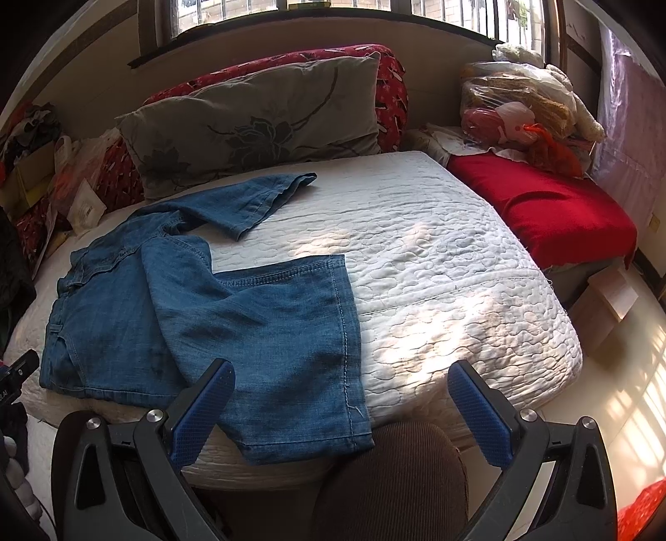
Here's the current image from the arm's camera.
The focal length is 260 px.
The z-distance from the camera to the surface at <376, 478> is 152 mm.
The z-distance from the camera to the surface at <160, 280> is 238 mm.
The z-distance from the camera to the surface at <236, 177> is 547 mm.
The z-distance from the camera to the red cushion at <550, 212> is 436 mm.
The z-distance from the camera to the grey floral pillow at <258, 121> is 474 mm.
